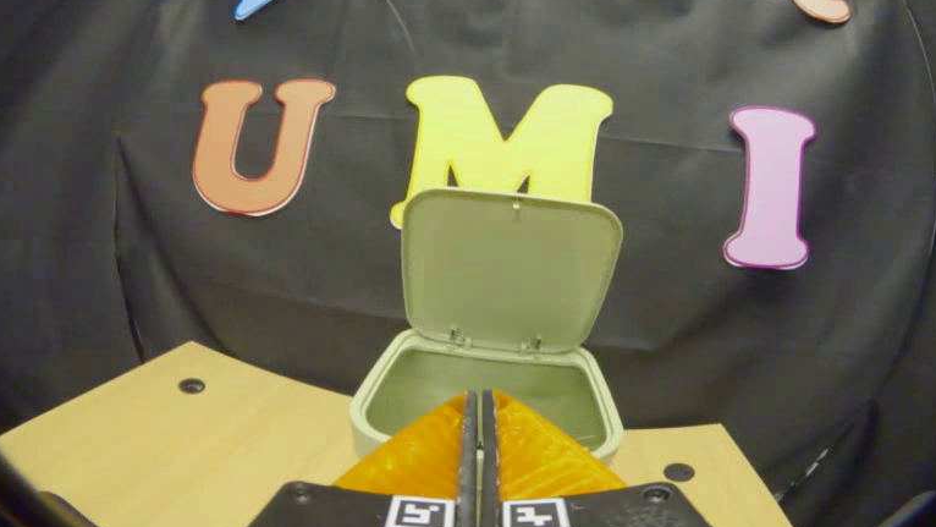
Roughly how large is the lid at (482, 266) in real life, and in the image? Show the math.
Actual span ≈ 20.4 cm
Edge pixels: (402, 256), (608, 284)
Span in pixels = sqrt((608 - 402)^2 + (284 - 256)^2) = 208 px
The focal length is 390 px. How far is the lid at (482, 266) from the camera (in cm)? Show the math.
Distance from the camera = focal length * actual span / span in pixels = 390 * 20.4 / 208 = 38.2 cm
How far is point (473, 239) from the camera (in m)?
0.364
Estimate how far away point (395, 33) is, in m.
0.613
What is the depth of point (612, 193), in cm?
58.5
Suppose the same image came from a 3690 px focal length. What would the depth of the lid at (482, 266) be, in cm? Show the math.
Distance from the camera = focal length * actual span / span in pixels = 3690 * 20.4 / 208 = 361.9 cm
